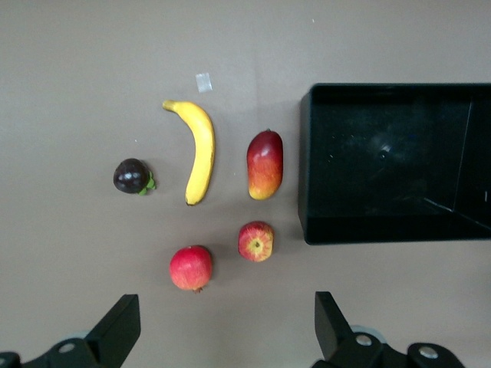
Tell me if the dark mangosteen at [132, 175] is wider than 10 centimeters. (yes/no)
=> no
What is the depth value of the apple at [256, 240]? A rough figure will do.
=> 52 centimeters
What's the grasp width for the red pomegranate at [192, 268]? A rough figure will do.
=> 8 centimeters
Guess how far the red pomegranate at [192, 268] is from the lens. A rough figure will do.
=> 52 centimeters
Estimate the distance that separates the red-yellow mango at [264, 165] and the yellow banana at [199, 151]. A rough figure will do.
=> 11 centimeters
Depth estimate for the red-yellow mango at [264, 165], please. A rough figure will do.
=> 49 centimeters
